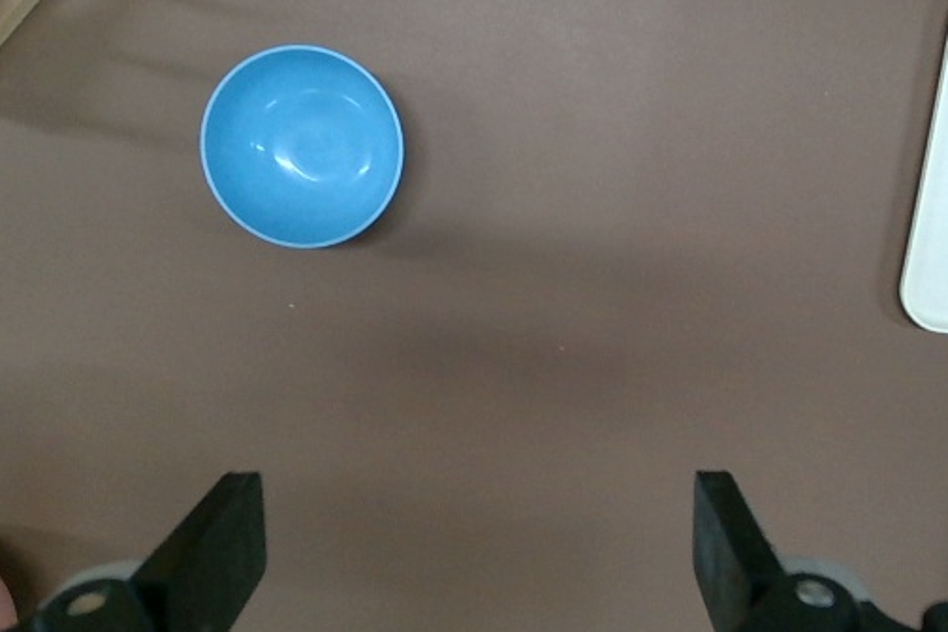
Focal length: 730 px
Along the approach direction, how far must the gripper still advance to reach the blue bowl? Tell me briefly.
Answer:
0.369 m forward.
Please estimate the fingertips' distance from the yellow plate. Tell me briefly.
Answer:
There isn't a yellow plate in this view.
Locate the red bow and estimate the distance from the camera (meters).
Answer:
I can't find the red bow in this picture.
